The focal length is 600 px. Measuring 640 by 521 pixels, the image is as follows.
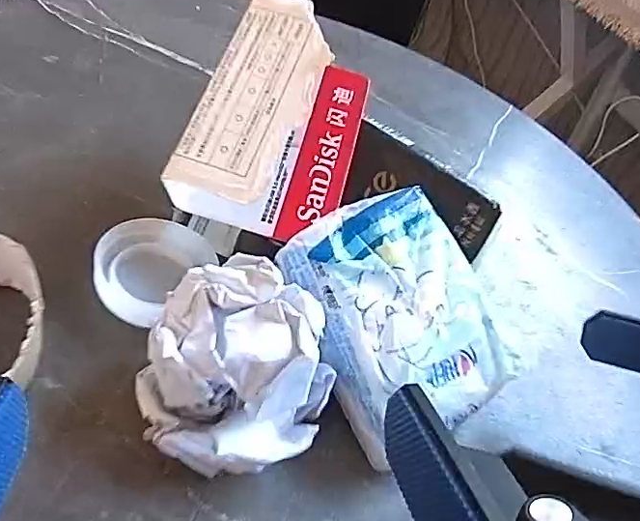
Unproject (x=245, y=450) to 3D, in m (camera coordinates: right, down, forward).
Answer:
(-0.018, 0.048, 0.145)

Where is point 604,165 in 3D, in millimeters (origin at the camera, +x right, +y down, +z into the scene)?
(620, -191, 1162)

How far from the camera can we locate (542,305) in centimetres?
25.9

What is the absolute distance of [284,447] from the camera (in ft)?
0.496

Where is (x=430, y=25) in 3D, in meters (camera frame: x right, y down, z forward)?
(0.365, -0.716, 1.732)

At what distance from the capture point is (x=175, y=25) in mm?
340

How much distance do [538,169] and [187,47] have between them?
22.8 centimetres

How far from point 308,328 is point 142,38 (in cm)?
24.3

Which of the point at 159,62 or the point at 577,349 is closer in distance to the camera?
the point at 577,349

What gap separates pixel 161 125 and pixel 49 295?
0.373 ft

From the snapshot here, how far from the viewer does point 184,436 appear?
14.2 cm

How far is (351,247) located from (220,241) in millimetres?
62

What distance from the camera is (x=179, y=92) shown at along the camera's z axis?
0.940 feet

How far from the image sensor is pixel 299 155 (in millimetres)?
203

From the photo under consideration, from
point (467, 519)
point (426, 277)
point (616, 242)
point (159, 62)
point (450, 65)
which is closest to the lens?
point (467, 519)

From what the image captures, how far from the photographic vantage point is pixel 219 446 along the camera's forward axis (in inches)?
5.61

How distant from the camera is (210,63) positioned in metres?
0.318

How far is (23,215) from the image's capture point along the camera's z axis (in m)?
0.194

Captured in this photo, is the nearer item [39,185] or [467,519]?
[467,519]

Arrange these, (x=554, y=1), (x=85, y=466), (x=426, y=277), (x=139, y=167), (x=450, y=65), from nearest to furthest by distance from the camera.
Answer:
(x=85, y=466)
(x=426, y=277)
(x=139, y=167)
(x=554, y=1)
(x=450, y=65)

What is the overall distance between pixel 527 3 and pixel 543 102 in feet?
1.328

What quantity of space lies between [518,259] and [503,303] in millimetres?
37

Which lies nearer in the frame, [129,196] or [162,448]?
[162,448]
